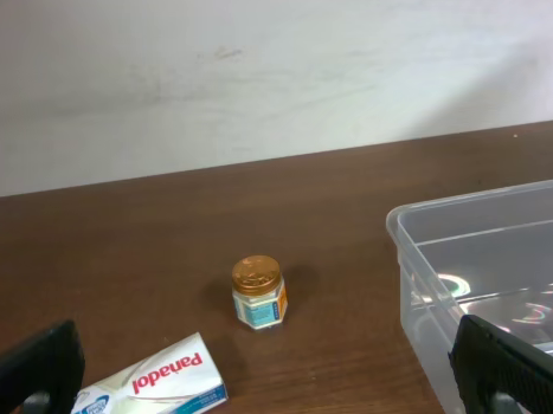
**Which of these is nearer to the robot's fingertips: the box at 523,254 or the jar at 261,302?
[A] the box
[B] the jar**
B

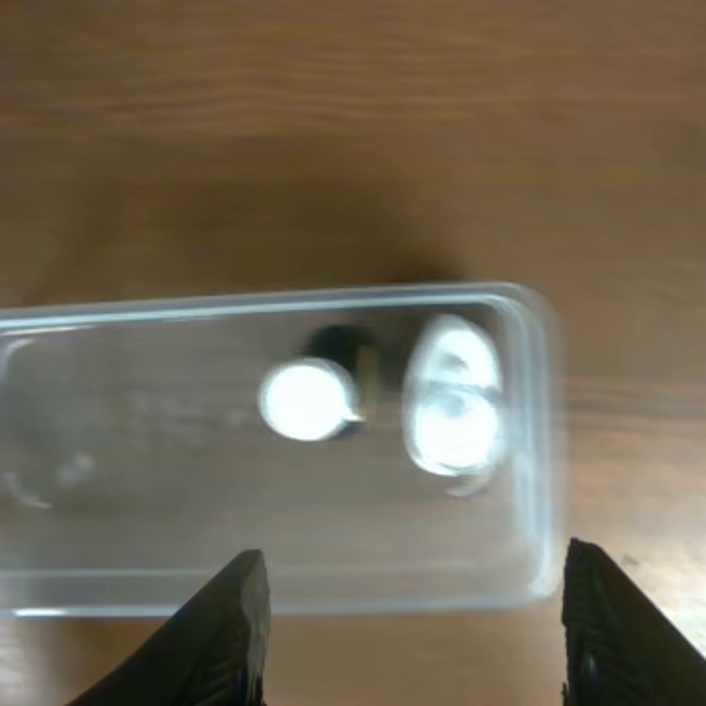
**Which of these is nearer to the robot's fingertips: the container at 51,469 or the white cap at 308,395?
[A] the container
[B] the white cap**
B

